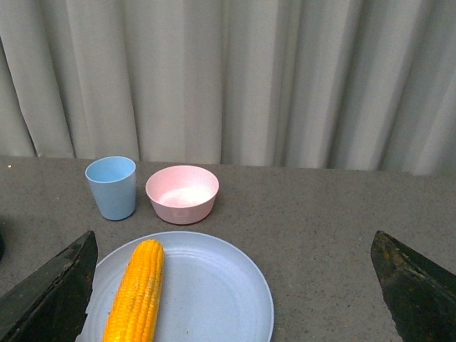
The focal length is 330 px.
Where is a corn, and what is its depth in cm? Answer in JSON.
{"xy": [130, 331], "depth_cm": 32.0}
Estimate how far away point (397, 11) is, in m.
0.536
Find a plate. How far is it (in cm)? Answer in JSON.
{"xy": [215, 308], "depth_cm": 39.5}
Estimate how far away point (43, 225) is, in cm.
54.0
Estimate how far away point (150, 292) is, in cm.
36.6
